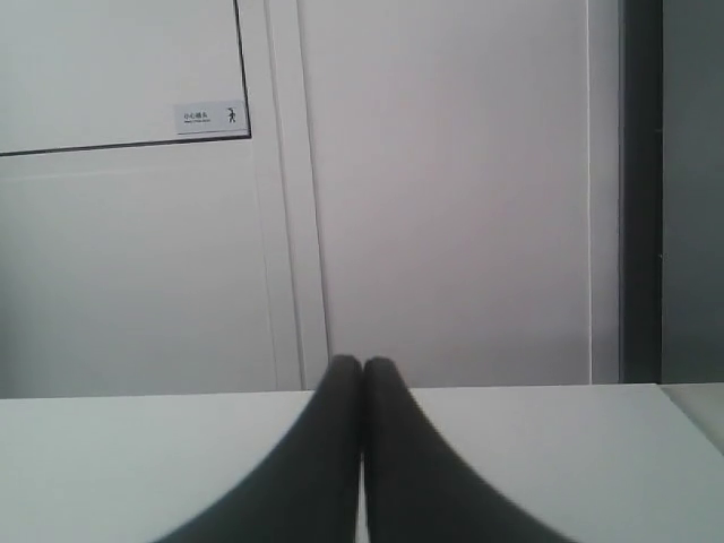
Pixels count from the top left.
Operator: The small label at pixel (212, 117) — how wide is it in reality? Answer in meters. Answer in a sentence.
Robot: The true width of the small label at pixel (212, 117) is 0.057 meters.
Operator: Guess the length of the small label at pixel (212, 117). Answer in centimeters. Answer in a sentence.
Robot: Taking its longest dimension, the small label at pixel (212, 117) measures about 12.4 centimeters.
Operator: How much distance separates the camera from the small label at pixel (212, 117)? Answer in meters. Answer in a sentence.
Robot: Measured from the camera, the small label at pixel (212, 117) is 0.935 meters away.
